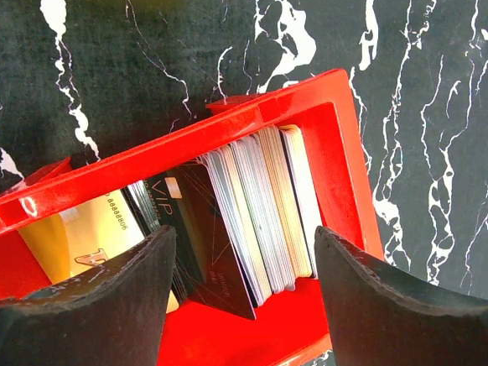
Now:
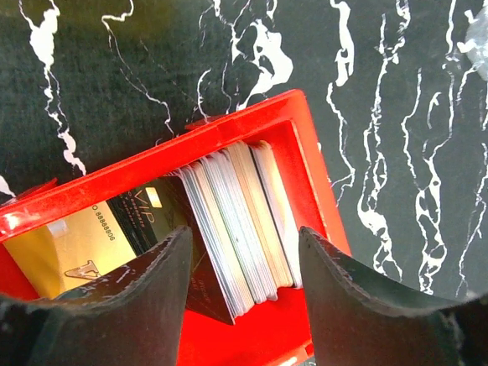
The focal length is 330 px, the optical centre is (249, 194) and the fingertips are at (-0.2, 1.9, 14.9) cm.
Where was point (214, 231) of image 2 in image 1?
[238, 221]
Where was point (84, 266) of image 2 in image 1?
[94, 254]
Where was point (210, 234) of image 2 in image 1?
[233, 224]
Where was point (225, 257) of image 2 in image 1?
[248, 248]
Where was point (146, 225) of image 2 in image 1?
[162, 217]
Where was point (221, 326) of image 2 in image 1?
[239, 319]
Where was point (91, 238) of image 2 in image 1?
[103, 226]
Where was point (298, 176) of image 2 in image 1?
[329, 164]
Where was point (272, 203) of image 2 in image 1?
[299, 192]
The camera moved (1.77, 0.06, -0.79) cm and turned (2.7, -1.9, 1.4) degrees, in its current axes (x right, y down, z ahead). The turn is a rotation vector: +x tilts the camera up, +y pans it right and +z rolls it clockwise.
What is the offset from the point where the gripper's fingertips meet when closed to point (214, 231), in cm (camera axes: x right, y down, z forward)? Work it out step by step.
In image 1: (238, 221)
Lens distortion: small
With the camera's turn undone = (238, 221) rotated by (-2.7, 1.9, -1.4) degrees = (250, 237)
Parallax in x = 250 - 214 = 36 px
Pixels from centre = 250 - 249 = 1 px
Depth = (focal length · move right - pixels from centre · move ahead) / parallax = (330 · 1.77 - 1 · (-0.79)) / 36 = (584.1 - (-0.79)) / 36 = 584.89 / 36 = 16.2 cm
Right of the camera = (x - centre x) · depth / focal length = (214 - 249) · 16.2 / 330 = -1.7 cm
Down from the camera = (y - centre y) · depth / focal length = (231 - 194) · 16.2 / 330 = 1.8 cm
Offset = (right, down, depth) - fingertips = (-1.7, 1.8, 16.2) - (-0.2, 1.9, 14.9) = (-1.5, -0.1, 1.3) cm
If I closed now, would that point be between the fingertips? maybe
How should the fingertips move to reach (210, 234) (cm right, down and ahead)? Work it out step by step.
In image 1: (233, 224)
Lens distortion: small
With the camera's turn undone = (233, 224) rotated by (-2.7, 1.9, -1.4) degrees = (245, 240)
Parallax in x = 245 - 210 = 35 px
Pixels from centre = 245 - 249 = -4 px
Depth = (focal length · move right - pixels from centre · move ahead) / parallax = (330 · 1.77 - (-4) · (-0.79)) / 35 = (584.1 - 3.16) / 35 = 580.94 / 35 = 16.6 cm
Right of the camera = (x - centre x) · depth / focal length = (210 - 249) · 16.6 / 330 = -2.0 cm
Down from the camera = (y - centre y) · depth / focal length = (234 - 194) · 16.6 / 330 = 2.0 cm
Offset = (right, down, depth) - fingertips = (-2.0, 2.0, 16.6) - (-0.2, 1.9, 14.9) = (-1.8, 0.1, 1.7) cm
If I closed now, would that point be between the fingertips? maybe
